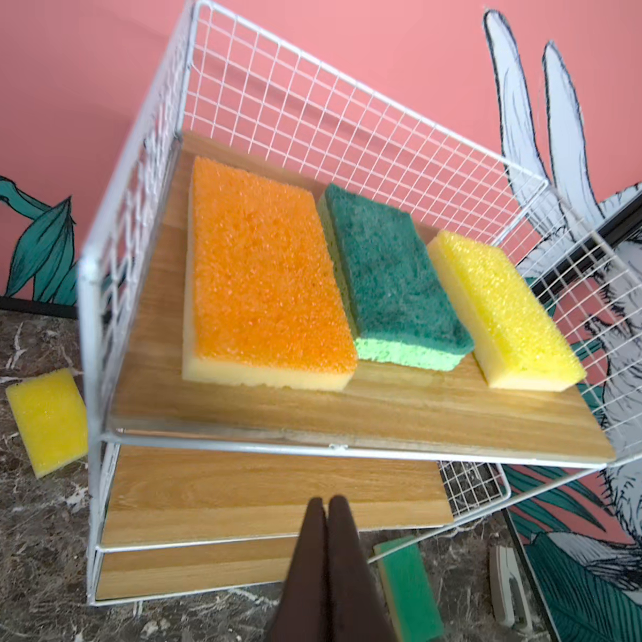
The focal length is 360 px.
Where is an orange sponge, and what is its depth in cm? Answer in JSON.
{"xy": [266, 328], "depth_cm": 14.2}
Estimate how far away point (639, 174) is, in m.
0.59
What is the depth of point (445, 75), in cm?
44.2
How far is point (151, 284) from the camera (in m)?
0.15
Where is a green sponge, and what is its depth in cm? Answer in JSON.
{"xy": [405, 324], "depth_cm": 18.0}
